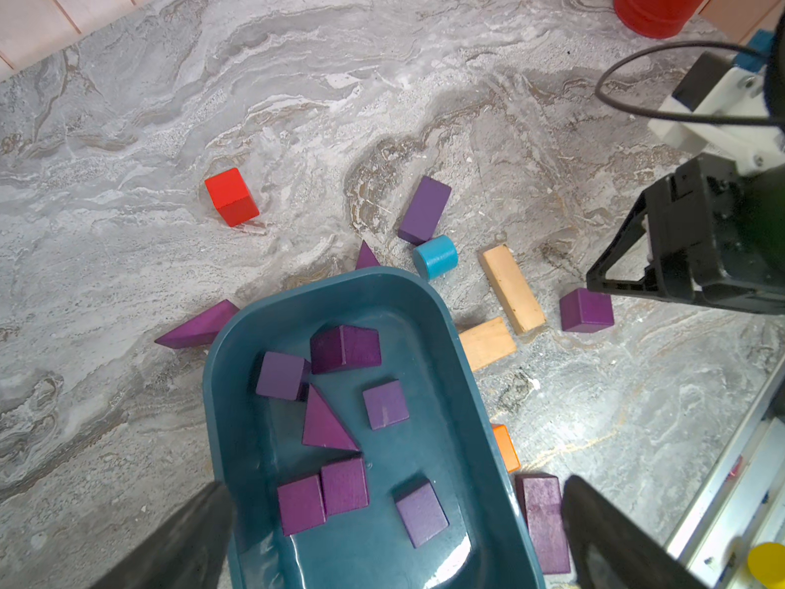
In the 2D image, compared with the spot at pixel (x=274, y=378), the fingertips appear lower.
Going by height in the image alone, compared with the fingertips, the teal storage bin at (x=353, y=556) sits lower.
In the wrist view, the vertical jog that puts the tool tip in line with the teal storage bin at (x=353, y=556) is 17.0 cm down.
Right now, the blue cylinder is 20.4 cm from the gripper tips.
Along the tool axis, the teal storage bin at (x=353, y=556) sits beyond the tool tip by 7.4 cm.
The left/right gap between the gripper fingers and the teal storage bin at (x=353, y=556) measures 3.1 cm left.
